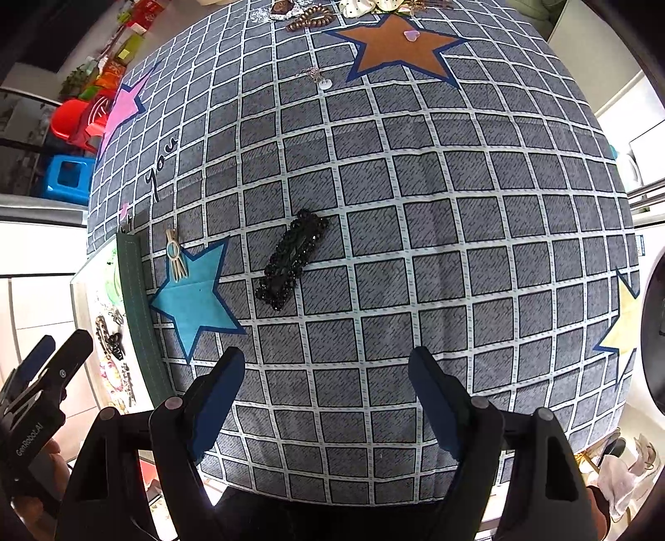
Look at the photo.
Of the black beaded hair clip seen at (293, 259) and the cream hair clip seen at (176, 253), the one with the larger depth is the cream hair clip.
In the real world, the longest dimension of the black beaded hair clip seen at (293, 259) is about 80 mm.
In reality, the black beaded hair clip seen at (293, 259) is 27 mm wide.
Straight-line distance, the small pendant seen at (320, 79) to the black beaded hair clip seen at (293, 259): 176 mm.
